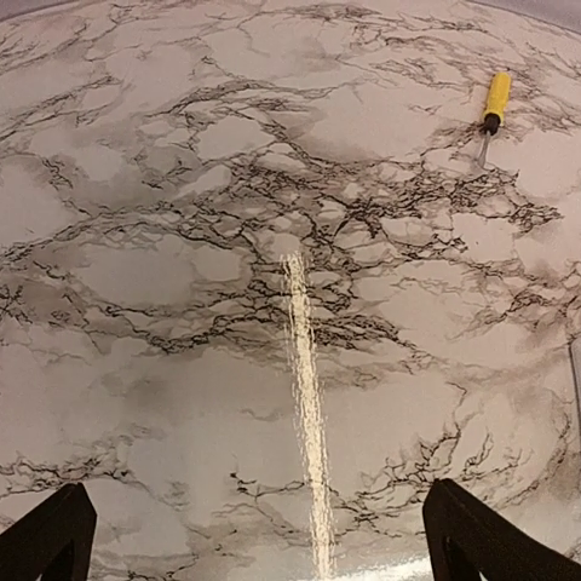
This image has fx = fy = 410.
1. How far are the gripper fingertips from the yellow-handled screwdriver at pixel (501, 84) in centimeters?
about 41.4 cm
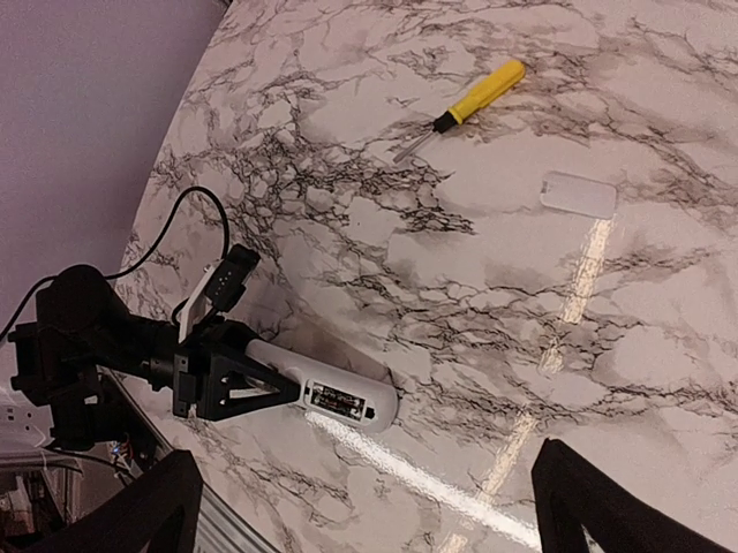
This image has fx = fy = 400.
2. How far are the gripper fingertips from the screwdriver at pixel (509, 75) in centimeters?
about 32.8 cm
